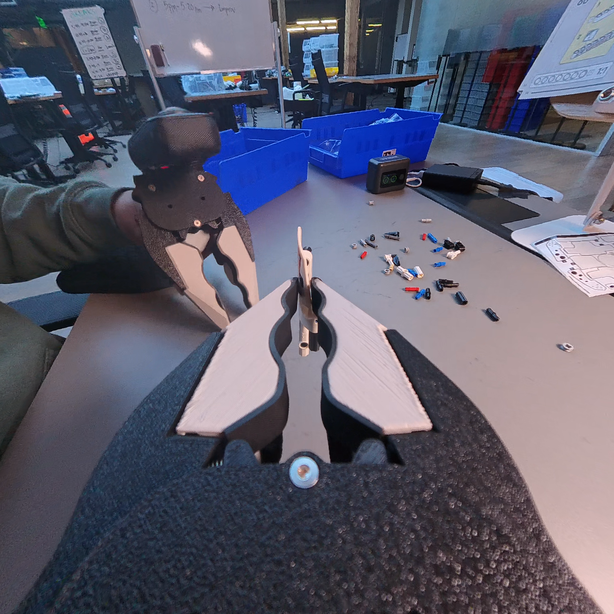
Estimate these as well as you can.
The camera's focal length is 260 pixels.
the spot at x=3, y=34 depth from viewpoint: 4010 millimeters
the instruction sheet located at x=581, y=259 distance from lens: 314 millimeters
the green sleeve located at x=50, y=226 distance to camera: 291 millimeters
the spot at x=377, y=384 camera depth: 75 millimeters
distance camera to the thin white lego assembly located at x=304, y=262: 136 millimeters
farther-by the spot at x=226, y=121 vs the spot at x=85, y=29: 1011 millimeters
